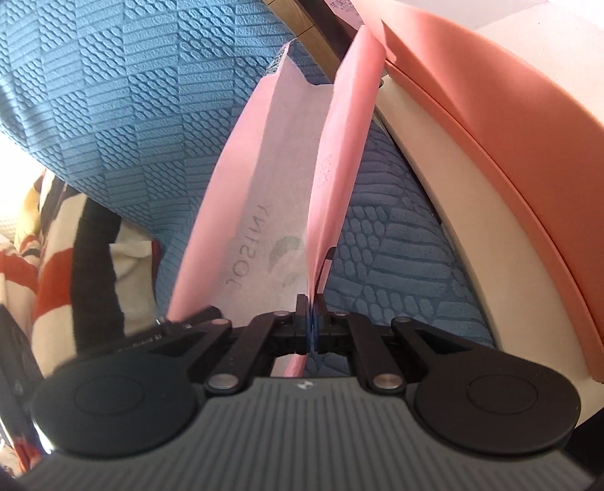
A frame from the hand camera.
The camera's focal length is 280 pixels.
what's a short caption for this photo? gripper holding a pink-edged sleeve
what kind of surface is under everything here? it's a blue quilted cover with a raised pattern of pebble shapes and stripes.
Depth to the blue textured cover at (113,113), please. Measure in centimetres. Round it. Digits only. 25
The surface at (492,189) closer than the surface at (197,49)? Yes
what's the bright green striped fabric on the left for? the striped fabric on the left isn't green, it's cream, black and rusty orange, and the photo doesn't show what it's for.
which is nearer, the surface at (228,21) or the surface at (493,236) surface at (493,236)
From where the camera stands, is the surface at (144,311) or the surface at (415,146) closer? surface at (415,146)
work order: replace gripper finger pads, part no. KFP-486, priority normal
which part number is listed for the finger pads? the part number listed is KFP-486.
